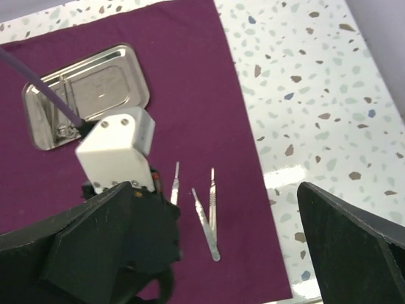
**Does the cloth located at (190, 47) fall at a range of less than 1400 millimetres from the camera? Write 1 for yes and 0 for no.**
1

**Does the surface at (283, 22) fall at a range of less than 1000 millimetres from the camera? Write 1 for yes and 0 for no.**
1

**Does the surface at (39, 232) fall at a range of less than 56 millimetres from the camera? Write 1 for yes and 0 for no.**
0

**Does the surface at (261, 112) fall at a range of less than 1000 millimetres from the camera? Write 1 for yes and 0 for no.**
1

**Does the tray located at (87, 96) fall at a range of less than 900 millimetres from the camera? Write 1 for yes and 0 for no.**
1

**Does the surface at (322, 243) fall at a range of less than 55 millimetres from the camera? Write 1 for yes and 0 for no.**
0

